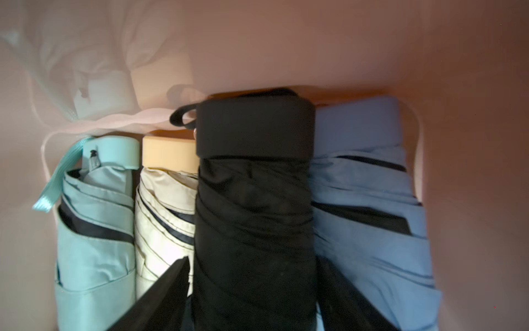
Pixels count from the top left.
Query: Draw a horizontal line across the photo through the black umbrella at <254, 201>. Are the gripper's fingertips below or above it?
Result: The gripper's fingertips appear below the black umbrella at <254, 201> in the photo.
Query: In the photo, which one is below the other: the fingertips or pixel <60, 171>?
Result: The fingertips appear below pixel <60, 171> in the photo.
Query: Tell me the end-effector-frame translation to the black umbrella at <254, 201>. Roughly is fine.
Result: 0 centimeters to the left, 4 centimeters up and 0 centimeters back, gripper frame.
